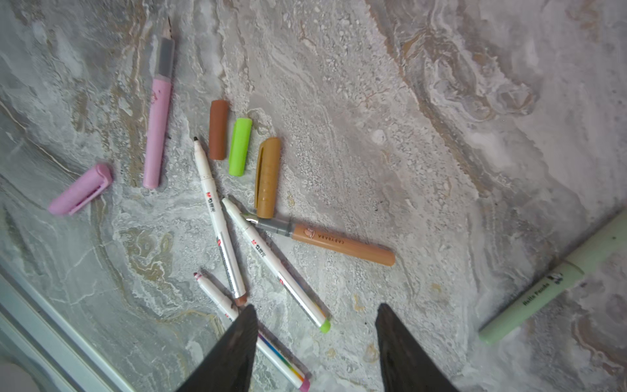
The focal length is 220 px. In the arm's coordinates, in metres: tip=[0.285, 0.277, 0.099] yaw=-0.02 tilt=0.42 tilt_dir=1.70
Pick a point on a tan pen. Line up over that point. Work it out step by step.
Tan pen: at (339, 244)
Going straight down, the gripper lands at: (321, 252)
Error right in the picture ≈ 0.014 m
Error up in the picture ≈ 0.009 m
Picture right, in the arm's axes = (cos(yaw), sin(yaw)) = (cos(-0.02), sin(-0.02)) = (1.000, -0.020)
Picture up, in the arm's axes = (-sin(yaw), cos(yaw)) = (0.020, 1.000)
Move = error right × picture right + error up × picture up = 0.014 × (1.000, -0.020) + 0.009 × (0.020, 1.000) = (0.014, 0.009) m
New position = tip + move = (0.285, 0.277) + (0.014, 0.009) = (0.299, 0.286) m
Length of the move = √(0.014² + 0.009²) = 0.017 m
Lined up before the move (within 0.02 m)? 0.017 < 0.02, so yes
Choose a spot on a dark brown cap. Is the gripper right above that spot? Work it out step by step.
Dark brown cap: at (217, 130)
Going straight down, the gripper lands at: (321, 252)
Error right in the picture ≈ -0.081 m
Error up in the picture ≈ 0.089 m
Picture right, in the arm's axes = (cos(yaw), sin(yaw)) = (cos(-0.02), sin(-0.02)) = (1.000, -0.020)
Picture up, in the arm's axes = (-sin(yaw), cos(yaw)) = (0.020, 1.000)
Move = error right × picture right + error up × picture up = -0.081 × (1.000, -0.020) + 0.089 × (0.020, 1.000) = (-0.079, 0.091) m
New position = tip + move = (0.285, 0.277) + (-0.079, 0.091) = (0.206, 0.368) m
Length of the move = √((-0.079)² + 0.091²) = 0.121 m
Lined up (within 0.02 m)? 0.121 ≥ 0.02, so no
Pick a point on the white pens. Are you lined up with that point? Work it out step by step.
White pens: at (220, 220)
Going straight down, the gripper lands at: (321, 252)
Error right in the picture ≈ -0.082 m
Error up in the picture ≈ 0.024 m
Picture right, in the arm's axes = (cos(yaw), sin(yaw)) = (cos(-0.02), sin(-0.02)) = (1.000, -0.020)
Picture up, in the arm's axes = (-sin(yaw), cos(yaw)) = (0.020, 1.000)
Move = error right × picture right + error up × picture up = -0.082 × (1.000, -0.020) + 0.024 × (0.020, 1.000) = (-0.082, 0.026) m
New position = tip + move = (0.285, 0.277) + (-0.082, 0.026) = (0.203, 0.303) m
Length of the move = √((-0.082)² + 0.026²) = 0.086 m
Lined up (within 0.02 m)? 0.086 ≥ 0.02, so no
